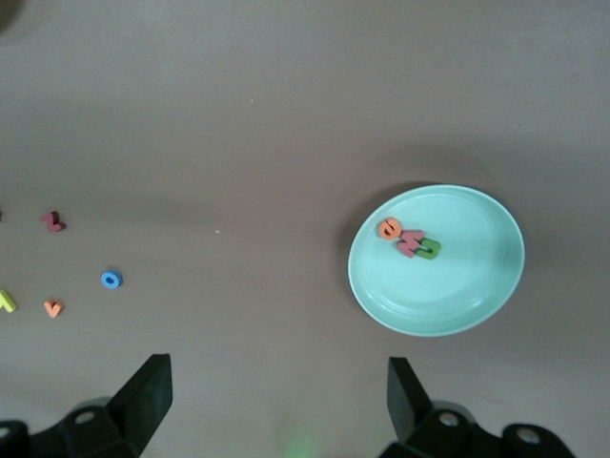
> To get my fingers lined up with the green plate seen at x=457, y=286, which way and how far do I move sideways? Roughly is fine. Use a full sentence.
With respect to the gripper tips, the lateral displacement of the green plate seen at x=457, y=286 is 20 cm to the right.
> tcp to the green plate seen at x=457, y=286 along the approach axis, how far
Roughly is fine. Use a full sentence.
To be level with the green plate seen at x=457, y=286, the gripper must still advance 29 cm.
